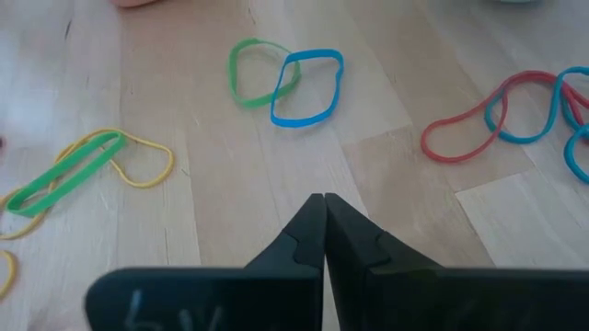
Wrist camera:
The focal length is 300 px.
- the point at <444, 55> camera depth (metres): 0.206
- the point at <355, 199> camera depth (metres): 0.165
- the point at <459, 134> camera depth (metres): 0.177
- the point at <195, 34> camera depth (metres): 0.248
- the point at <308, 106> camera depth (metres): 0.199
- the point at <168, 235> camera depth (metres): 0.168
